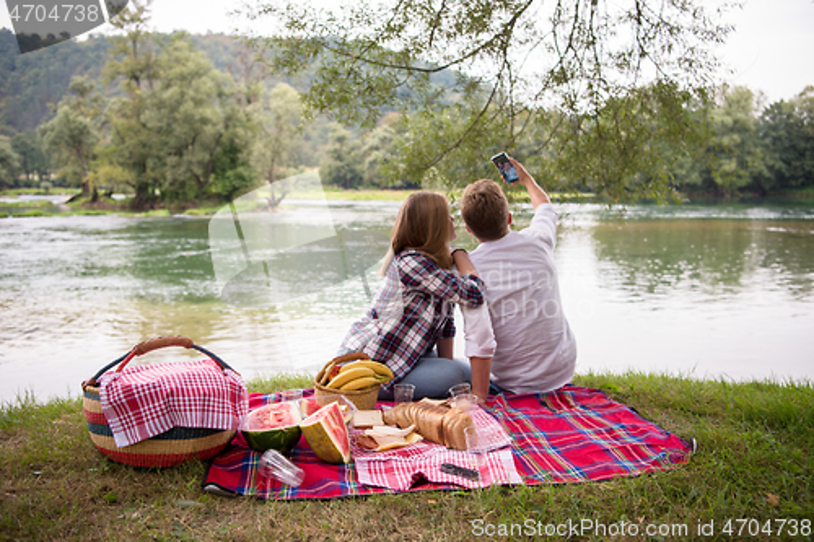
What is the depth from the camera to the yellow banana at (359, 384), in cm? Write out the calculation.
Opposite edges: (340, 388), (381, 380)
Real span across the view ≈ 23.2 cm
Span in the image = √((381 − 340)² + (388 − 380)²) = 42 px
Focal length ≈ 550 px
Distance = focal length × real span ÷ span in the image = 550 × 23.2 ÷ 42 = 303.8 cm
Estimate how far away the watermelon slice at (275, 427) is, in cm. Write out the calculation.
Opposite edges: (241, 432), (301, 431)
Real span across the view ≈ 29.8 cm
Span in the image = √((301 − 241)² + (432 − 431)²) = 60 px
Distance = focal length × real span ÷ span in the image = 550 × 29.8 ÷ 60 = 273.2 cm
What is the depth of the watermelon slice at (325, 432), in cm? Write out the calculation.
Opposite edges: (326, 405), (345, 463)
Real span across the view ≈ 29.4 cm
Span in the image = √((345 − 326)² + (463 − 405)²) = 61 px
Distance = focal length × real span ÷ span in the image = 550 × 29.4 ÷ 61 = 265.1 cm
